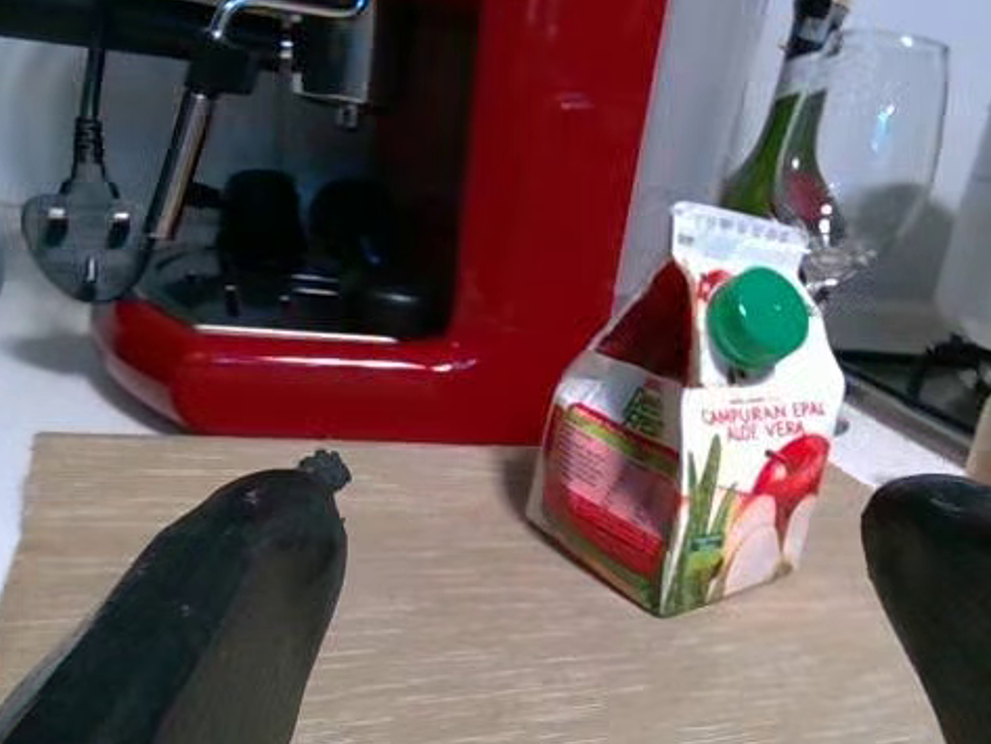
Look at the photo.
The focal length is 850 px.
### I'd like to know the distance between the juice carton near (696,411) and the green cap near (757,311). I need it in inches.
1.3 inches

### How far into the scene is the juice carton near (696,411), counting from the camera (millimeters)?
241 millimeters

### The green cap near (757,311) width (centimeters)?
3.0 centimeters

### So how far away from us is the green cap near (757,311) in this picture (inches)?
9.6 inches

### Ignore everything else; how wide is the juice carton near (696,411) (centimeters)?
8.7 centimeters

